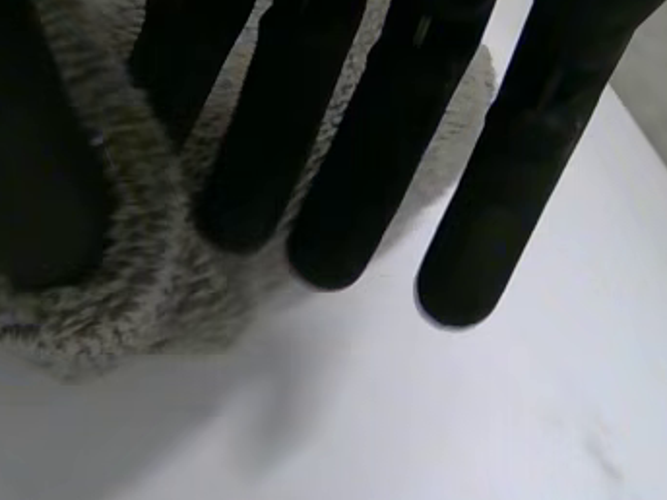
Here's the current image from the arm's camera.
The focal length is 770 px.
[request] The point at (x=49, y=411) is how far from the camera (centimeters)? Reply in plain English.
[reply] Looking through the camera, the point at (x=49, y=411) is about 14.1 centimeters away.
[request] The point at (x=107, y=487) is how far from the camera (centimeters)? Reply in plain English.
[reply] Looking through the camera, the point at (x=107, y=487) is about 14.1 centimeters away.
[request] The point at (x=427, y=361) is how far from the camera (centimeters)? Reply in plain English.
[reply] Looking through the camera, the point at (x=427, y=361) is about 24.3 centimeters away.
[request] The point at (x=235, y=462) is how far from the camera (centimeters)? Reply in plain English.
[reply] Looking through the camera, the point at (x=235, y=462) is about 16.7 centimeters away.
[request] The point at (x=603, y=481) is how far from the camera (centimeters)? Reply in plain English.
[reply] Looking through the camera, the point at (x=603, y=481) is about 28.3 centimeters away.
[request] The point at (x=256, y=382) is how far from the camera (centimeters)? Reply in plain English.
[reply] Looking through the camera, the point at (x=256, y=382) is about 18.5 centimeters away.
